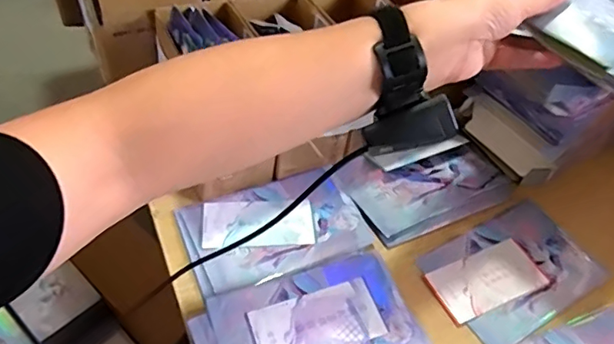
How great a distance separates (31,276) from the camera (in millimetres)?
296

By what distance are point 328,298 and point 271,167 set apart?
6.63 inches

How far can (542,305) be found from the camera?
1.733ft

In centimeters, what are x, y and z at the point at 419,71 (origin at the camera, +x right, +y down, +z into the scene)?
(8.3, -7.4, 39.6)

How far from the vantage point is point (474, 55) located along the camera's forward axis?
1.400ft

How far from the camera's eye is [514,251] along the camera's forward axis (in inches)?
22.33

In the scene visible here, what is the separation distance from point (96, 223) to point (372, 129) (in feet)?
0.68

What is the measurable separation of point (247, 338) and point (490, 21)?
1.087 feet

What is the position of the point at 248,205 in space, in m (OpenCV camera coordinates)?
(-0.064, 0.036, 0.581)

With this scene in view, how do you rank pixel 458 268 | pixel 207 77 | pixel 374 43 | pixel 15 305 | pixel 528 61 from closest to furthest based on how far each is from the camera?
pixel 207 77 → pixel 374 43 → pixel 528 61 → pixel 458 268 → pixel 15 305

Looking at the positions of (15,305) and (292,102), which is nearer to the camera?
(292,102)

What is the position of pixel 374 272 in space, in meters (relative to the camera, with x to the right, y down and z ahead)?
(0.066, 0.099, 0.524)

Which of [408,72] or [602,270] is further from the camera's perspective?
[602,270]

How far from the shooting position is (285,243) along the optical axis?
0.55m

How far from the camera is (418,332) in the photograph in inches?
19.13

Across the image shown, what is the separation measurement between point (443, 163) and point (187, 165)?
366mm

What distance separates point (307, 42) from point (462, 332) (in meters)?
0.31

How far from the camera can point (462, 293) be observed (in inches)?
20.83

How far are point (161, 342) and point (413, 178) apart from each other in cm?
61.5

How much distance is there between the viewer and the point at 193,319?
18.93 inches

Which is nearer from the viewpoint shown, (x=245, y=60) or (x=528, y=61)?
(x=245, y=60)

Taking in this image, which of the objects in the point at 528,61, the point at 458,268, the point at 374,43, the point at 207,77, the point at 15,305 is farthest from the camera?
the point at 15,305

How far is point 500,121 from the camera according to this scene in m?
0.67
